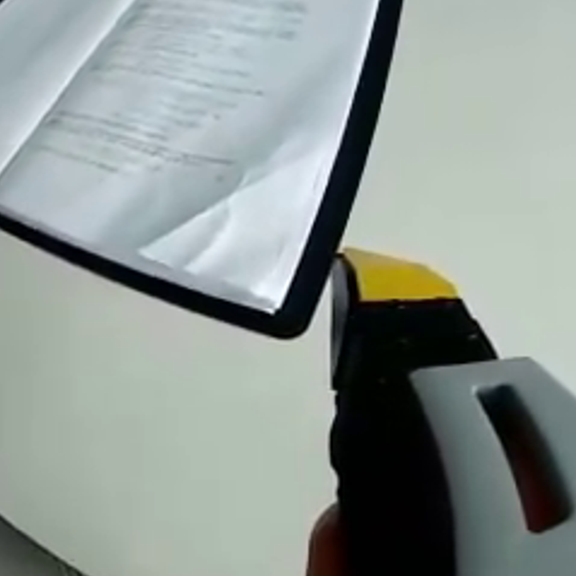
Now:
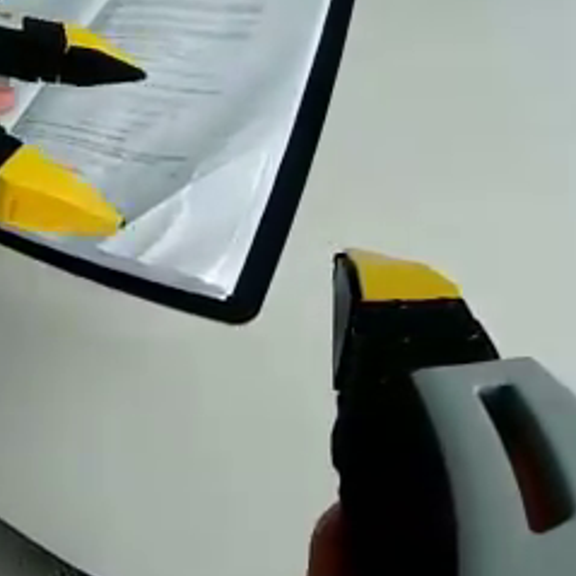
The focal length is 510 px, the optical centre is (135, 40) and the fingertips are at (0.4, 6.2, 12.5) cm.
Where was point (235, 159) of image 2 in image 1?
[284, 166]
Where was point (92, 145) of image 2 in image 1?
[131, 143]
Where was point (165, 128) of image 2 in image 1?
[208, 129]
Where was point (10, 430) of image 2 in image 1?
[15, 426]
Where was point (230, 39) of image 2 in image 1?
[274, 38]
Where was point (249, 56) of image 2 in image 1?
[295, 57]
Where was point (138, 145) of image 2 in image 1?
[181, 145]
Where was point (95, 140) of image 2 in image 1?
[134, 138]
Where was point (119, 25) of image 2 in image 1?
[156, 15]
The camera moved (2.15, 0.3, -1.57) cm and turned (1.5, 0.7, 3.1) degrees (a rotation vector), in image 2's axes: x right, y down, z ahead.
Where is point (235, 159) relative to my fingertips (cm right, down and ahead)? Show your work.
In image 1: (284, 166)
Lens distortion: too large to triangulate
Depth by eye ≈ 24.3 cm
Right of the camera ≈ 4.9 cm
Down from the camera ≈ 5.9 cm
From the fingertips = (right, down, depth) - fingertips = (4.9, 5.9, 24.3) - (0.4, 6.2, 12.5) = (4.5, -0.3, 11.8) cm
If I closed now, would that point be between the fingertips? no
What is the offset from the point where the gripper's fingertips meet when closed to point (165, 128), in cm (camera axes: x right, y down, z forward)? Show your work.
In image 1: (208, 129)
Lens distortion: small
Corrected for the turn = (208, 129) rotated by (-1.5, -0.7, -3.1) degrees = (207, 139)
Parallax in x = 207 - 165 = 42 px
Pixels from centre = 207 - 135 = 72 px
Depth = (focal length * move right - pixels from centre * move ahead) / parallax = (510 * 2.15 - 72 * (-1.57)) / 42 = (1096.5 - (-113.04)) / 42 = 1209.54 / 42 = 28.8 cm
Right of the camera = (x - centre x) * depth / focal length = (165 - 135) * 28.8 / 510 = 1.7 cm
Down from the camera = (y - centre y) * depth / focal length = (128 - 40) * 28.8 / 510 = 5.0 cm
From the fingertips = (right, down, depth) - fingertips = (1.7, 5.0, 28.8) - (0.4, 6.2, 12.5) = (1.3, -1.2, 16.3) cm
If I closed now, would that point be between the fingertips? no
